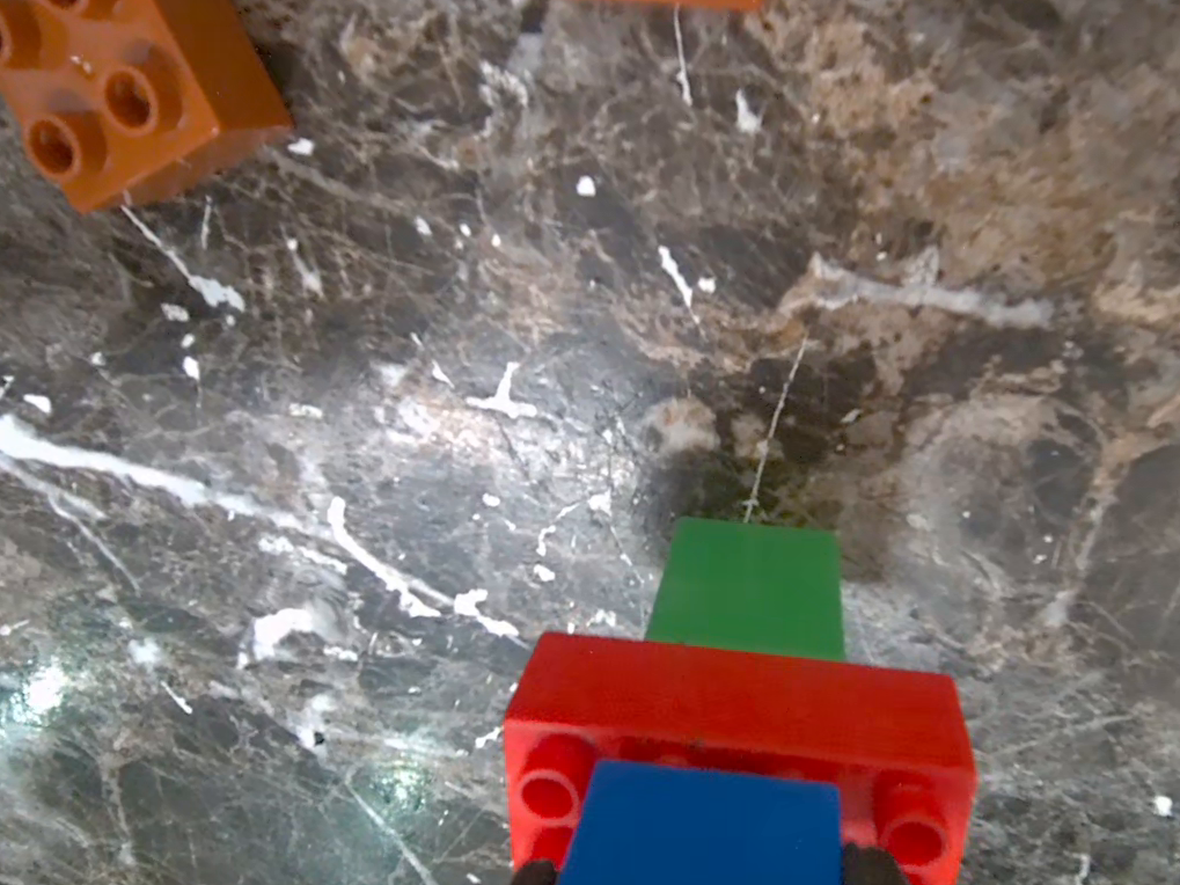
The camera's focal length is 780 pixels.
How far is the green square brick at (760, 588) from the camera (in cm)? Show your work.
Real span ~ 3.1 cm
Edges: (661, 578), (840, 597)
Span in the image = sqrt((840 - 661)**2 + (597 - 578)**2) = 180 px
Depth = focal length * real span / span in the image = 780 * 3.1 / 180 = 13.4 cm
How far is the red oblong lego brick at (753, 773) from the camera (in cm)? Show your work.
Real span ~ 6.4 cm
Edges: (504, 735), (972, 808)
Span in the image = sqrt((972 - 504)**2 + (808 - 735)**2) = 474 px
Depth = focal length * real span / span in the image = 780 * 6.4 / 474 = 10.5 cm
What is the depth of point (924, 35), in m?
0.121
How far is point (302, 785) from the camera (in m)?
0.200
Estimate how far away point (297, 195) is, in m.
0.142
